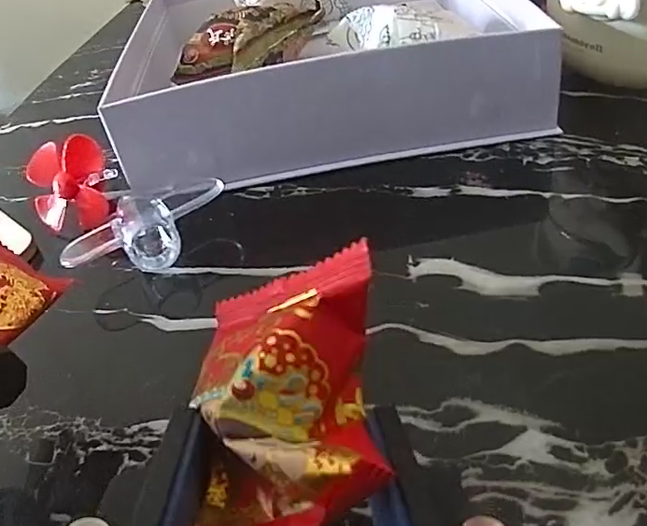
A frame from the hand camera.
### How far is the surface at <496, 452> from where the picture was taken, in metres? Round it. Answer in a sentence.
In camera coordinates, the surface at <496, 452> has a depth of 0.16 m.

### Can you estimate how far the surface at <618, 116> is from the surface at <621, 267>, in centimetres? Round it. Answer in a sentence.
Measured in 3D, the distance from the surface at <621, 267> to the surface at <618, 116> is 12 cm.

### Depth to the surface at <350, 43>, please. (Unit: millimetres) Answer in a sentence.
From the lens, the surface at <350, 43> is about 328 mm away.

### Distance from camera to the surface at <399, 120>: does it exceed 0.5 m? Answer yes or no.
No.

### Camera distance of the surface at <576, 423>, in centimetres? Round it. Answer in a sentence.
Seen from the camera, the surface at <576, 423> lies at a depth of 17 cm.

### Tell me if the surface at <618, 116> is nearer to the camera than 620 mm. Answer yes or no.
Yes.

